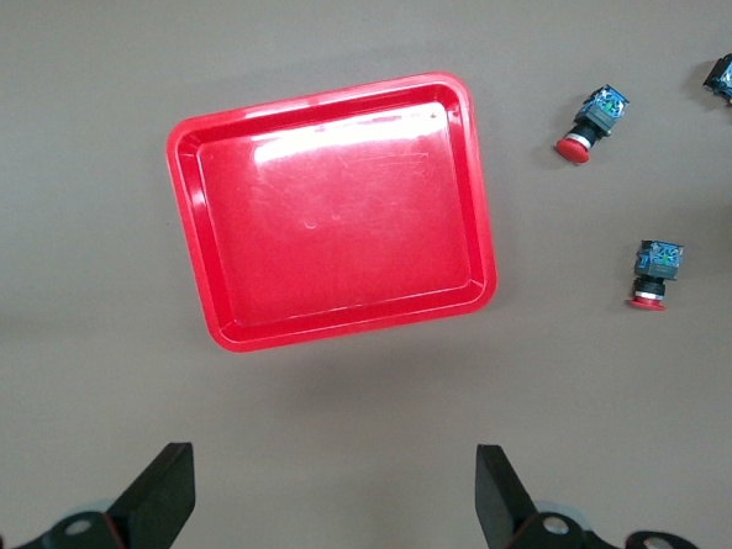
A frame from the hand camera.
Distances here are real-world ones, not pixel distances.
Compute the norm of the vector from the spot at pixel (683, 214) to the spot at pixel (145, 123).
It comes to 0.623 m.

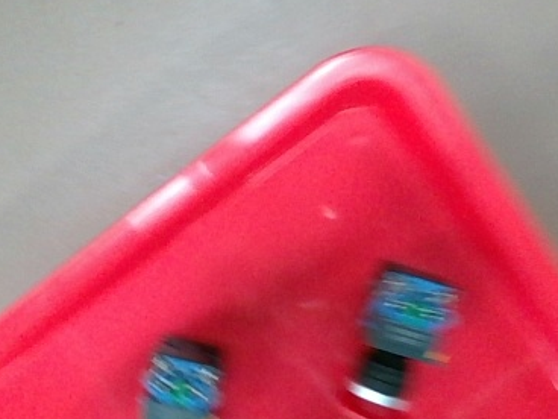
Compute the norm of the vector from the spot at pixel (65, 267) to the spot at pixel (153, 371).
It comes to 0.062 m.

